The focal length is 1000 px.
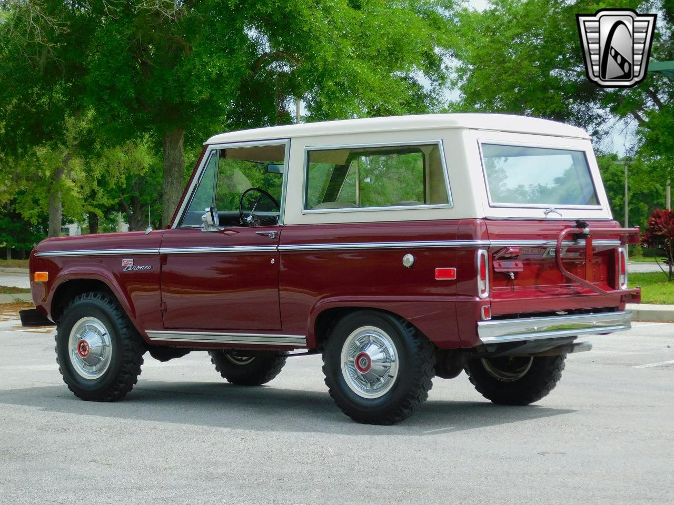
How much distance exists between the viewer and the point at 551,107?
34656 millimetres

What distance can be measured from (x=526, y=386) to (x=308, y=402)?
1.86 metres

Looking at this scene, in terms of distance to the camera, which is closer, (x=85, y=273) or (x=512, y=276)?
(x=512, y=276)

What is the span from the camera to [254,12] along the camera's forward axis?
810 inches

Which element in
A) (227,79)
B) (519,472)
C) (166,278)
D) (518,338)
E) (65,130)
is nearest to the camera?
(519,472)

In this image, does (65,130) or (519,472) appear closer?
(519,472)

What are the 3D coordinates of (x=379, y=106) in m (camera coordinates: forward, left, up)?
(25.98, -1.12, 3.81)

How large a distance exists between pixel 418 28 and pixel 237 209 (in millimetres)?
20247

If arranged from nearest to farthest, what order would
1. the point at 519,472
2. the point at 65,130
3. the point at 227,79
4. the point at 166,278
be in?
the point at 519,472
the point at 166,278
the point at 227,79
the point at 65,130

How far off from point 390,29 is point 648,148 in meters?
9.64

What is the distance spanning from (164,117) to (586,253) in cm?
1614

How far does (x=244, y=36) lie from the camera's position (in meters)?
21.1

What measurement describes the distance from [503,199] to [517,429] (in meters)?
1.67

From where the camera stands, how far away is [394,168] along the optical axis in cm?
745

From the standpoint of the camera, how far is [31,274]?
9.25 meters

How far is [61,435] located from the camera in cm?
711

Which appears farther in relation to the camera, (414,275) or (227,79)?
(227,79)

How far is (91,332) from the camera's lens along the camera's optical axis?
8.80m

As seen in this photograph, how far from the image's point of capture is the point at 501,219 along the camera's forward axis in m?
7.05

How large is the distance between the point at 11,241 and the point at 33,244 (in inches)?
83.7

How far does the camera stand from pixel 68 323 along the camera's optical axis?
29.3 ft

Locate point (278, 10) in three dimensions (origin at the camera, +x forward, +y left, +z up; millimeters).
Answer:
(20688, 1220, 5038)

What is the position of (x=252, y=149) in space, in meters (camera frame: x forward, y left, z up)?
(8.19, 0.69, 0.85)
